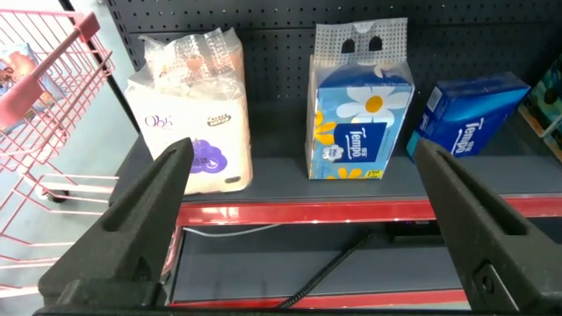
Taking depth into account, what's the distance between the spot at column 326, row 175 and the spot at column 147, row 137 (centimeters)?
About 29.8 cm
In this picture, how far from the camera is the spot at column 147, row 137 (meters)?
About 0.433 m
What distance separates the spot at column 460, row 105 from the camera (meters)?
About 0.457 m
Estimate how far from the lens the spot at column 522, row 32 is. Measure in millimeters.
About 581 mm
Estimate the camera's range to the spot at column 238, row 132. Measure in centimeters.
About 43.6 cm
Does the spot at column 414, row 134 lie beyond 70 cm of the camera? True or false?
False
